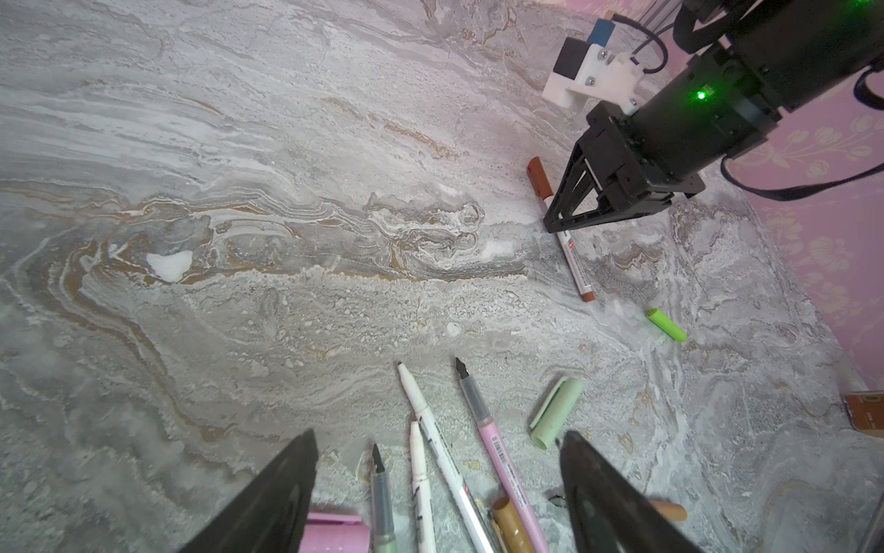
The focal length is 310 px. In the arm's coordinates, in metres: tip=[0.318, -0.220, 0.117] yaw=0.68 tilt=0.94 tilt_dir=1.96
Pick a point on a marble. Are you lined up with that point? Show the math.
Marble: pixel (497, 314)
Going straight down, the gripper lands at: (369, 436)
Error right in the image ≈ 0.095 m
Error up in the image ≈ 0.079 m
Image right, in the arm's axes = (cos(yaw), sin(yaw)) = (cos(0.68), sin(0.68)) = (0.778, 0.629)
Image up, in the arm's axes = (-sin(yaw), cos(yaw)) = (-0.629, 0.778)
Move = error right * image right + error up * image up = 0.095 * (0.778, 0.629) + 0.079 * (-0.629, 0.778) = (0.024, 0.121) m
Target = tip + move = (0.318, -0.220) + (0.024, 0.121) = (0.342, -0.099) m
Length of the move = sqrt(0.024^2 + 0.121^2) = 0.123 m
Lined up (within 0.02 m)? 0.123 >= 0.02, so no
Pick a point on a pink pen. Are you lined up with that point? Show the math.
Pink pen: pixel (498, 455)
Going straight down, the gripper lands at: (369, 436)
Error right in the image ≈ 0.081 m
Error up in the image ≈ -0.011 m
Image right, in the arm's axes = (cos(yaw), sin(yaw)) = (cos(0.68), sin(0.68)) = (0.778, 0.629)
Image up, in the arm's axes = (-sin(yaw), cos(yaw)) = (-0.629, 0.778)
Move = error right * image right + error up * image up = 0.081 * (0.778, 0.629) + (-0.011) * (-0.629, 0.778) = (0.070, 0.042) m
Target = tip + move = (0.318, -0.220) + (0.070, 0.042) = (0.388, -0.178) m
Length of the move = sqrt(0.070^2 + 0.042^2) = 0.082 m
Lined up (within 0.02 m)? 0.082 >= 0.02, so no
